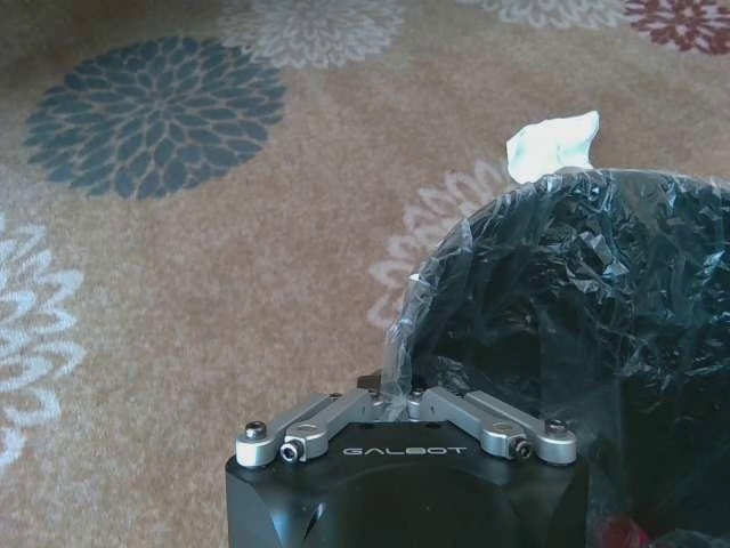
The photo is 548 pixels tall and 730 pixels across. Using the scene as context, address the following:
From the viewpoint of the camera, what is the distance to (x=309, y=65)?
726 mm

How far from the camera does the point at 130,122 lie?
25.54 inches

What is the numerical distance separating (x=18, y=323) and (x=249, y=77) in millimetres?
475

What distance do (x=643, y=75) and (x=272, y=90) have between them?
23.60 inches

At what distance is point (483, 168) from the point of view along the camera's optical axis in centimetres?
60.8

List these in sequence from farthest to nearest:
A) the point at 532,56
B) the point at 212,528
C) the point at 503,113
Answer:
the point at 532,56 → the point at 503,113 → the point at 212,528

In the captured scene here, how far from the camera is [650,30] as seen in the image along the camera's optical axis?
0.797 meters

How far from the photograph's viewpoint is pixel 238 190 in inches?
22.90

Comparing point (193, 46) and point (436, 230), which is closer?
point (436, 230)

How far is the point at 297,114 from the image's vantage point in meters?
0.663

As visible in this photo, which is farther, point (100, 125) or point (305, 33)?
point (305, 33)

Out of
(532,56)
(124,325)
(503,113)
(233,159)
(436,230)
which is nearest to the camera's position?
(124,325)

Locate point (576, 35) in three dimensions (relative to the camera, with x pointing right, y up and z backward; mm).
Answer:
(369, 432, -785)

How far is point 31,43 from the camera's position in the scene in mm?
749

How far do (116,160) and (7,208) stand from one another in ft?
0.465

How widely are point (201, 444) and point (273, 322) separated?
0.137 m

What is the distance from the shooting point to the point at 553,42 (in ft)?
2.530

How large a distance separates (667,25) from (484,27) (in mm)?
334

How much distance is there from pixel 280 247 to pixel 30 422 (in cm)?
30.0

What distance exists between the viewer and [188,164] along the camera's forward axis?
1.987 feet

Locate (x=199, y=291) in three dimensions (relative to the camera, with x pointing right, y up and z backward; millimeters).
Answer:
(-188, -12, -501)

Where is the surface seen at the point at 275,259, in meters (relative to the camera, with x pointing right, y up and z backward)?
(-0.107, 0.025, -0.526)

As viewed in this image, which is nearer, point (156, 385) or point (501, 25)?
point (156, 385)
